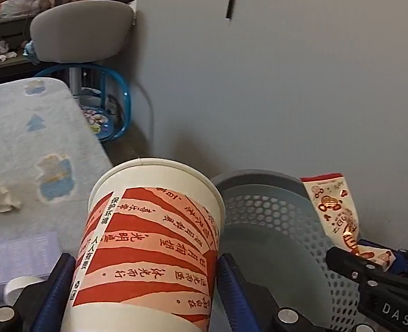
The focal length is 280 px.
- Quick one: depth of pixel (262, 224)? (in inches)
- Judging by eye, pixel (262, 224) is 16.4 inches from the camera.
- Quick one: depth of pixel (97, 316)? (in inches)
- Judging by eye, pixel (97, 316) is 2.6 inches from the camera.
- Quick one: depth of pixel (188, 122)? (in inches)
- Judging by eye, pixel (188, 122) is 30.5 inches from the camera.
